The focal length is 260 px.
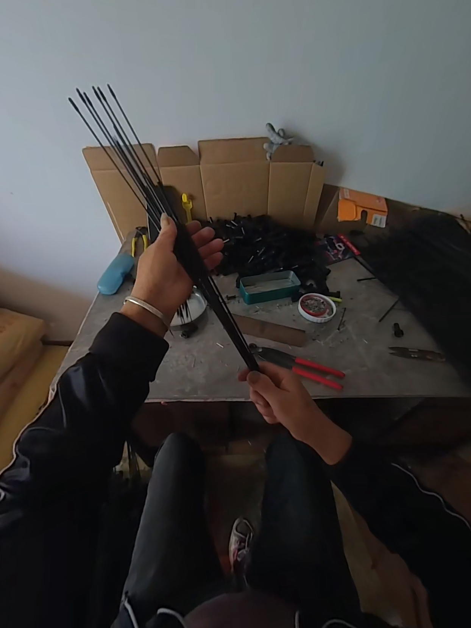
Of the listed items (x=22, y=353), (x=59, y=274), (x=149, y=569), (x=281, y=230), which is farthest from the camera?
(x=59, y=274)

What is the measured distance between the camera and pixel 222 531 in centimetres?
97.6

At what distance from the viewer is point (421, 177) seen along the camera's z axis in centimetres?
101.6

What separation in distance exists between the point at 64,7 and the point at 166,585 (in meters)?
1.410

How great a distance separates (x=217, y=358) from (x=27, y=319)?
42.44 inches

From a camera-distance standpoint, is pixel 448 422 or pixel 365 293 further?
pixel 448 422

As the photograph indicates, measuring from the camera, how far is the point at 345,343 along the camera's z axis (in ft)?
1.942

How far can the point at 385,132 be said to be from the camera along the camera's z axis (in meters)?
1.091

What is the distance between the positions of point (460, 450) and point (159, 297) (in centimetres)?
148.1

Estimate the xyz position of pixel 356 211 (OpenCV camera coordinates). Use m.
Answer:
(0.382, -0.323, 0.815)

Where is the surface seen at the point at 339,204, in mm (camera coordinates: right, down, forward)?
(331, -348, 817)

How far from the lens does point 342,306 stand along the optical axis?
27.01 inches

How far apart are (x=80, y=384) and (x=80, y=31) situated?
1.095 m

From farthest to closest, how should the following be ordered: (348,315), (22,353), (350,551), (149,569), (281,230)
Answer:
(22,353) > (350,551) > (281,230) > (348,315) > (149,569)

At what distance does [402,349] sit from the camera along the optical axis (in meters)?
0.584

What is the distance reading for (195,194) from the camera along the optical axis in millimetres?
830

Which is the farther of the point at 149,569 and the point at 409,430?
the point at 409,430

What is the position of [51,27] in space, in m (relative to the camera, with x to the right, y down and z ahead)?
(-0.544, -0.848, 0.762)

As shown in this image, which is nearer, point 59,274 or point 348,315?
point 348,315

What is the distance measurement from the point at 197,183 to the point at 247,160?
16.7 cm

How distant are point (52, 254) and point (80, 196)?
296 mm

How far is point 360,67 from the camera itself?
1076mm

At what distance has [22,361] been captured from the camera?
1083mm
